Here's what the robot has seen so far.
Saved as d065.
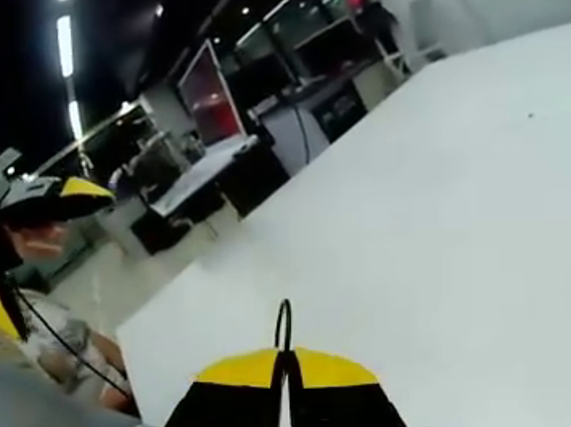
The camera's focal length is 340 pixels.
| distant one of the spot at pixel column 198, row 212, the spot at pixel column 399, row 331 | the spot at pixel column 198, row 212 |
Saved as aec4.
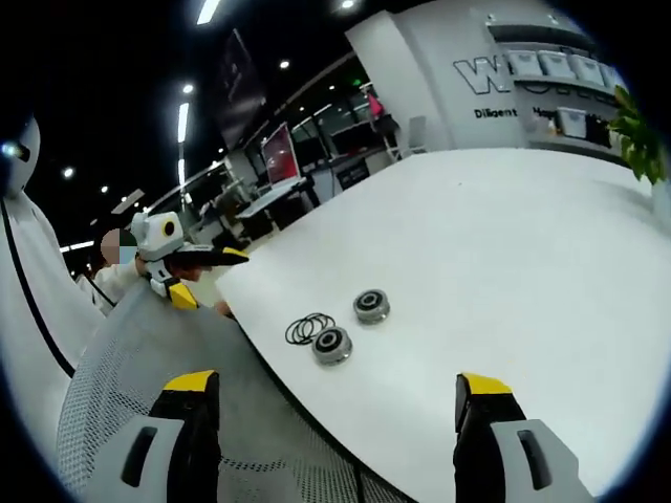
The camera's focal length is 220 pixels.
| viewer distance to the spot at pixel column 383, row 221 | 471 mm |
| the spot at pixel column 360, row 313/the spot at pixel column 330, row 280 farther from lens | the spot at pixel column 330, row 280 |
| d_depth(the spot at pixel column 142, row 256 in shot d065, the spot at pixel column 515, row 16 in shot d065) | 3109 mm |
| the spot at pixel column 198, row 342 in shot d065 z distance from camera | 379 mm |
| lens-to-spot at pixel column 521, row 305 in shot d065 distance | 190 mm |
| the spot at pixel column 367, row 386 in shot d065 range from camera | 78 mm |
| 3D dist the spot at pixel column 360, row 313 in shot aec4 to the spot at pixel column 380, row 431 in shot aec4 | 129 mm |
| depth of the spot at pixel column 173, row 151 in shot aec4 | 2948 mm |
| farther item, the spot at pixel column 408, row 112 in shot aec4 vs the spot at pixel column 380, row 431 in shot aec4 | the spot at pixel column 408, row 112 in shot aec4 |
